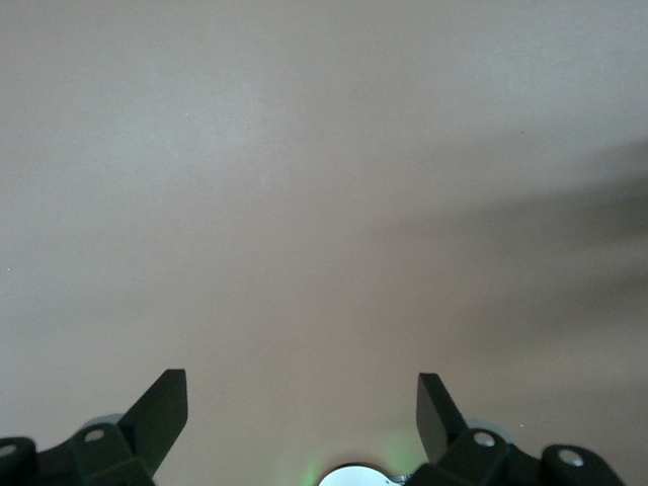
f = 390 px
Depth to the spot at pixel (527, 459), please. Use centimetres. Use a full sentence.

In this image, the depth of the spot at pixel (527, 459) is roughly 10.5 centimetres.

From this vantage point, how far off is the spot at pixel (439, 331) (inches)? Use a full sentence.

The spot at pixel (439, 331) appears at a camera distance of 24.4 inches.

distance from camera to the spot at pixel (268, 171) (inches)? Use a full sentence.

Measured from the camera, the spot at pixel (268, 171) is 22.1 inches away.

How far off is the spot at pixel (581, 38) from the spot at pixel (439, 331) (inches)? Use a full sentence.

Taking depth into account, the spot at pixel (439, 331) and the spot at pixel (581, 38) are 17.6 inches apart.

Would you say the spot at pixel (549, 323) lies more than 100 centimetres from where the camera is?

Nope

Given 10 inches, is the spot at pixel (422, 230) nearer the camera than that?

Nope

